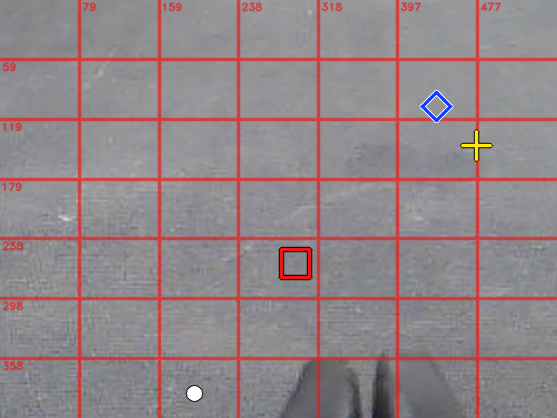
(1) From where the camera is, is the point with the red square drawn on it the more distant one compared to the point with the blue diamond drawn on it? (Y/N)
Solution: N
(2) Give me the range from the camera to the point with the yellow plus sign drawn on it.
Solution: 21.1 in
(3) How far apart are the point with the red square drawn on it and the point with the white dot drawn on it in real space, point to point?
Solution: 3.5 in
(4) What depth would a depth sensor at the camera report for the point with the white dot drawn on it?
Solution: 14.7 in
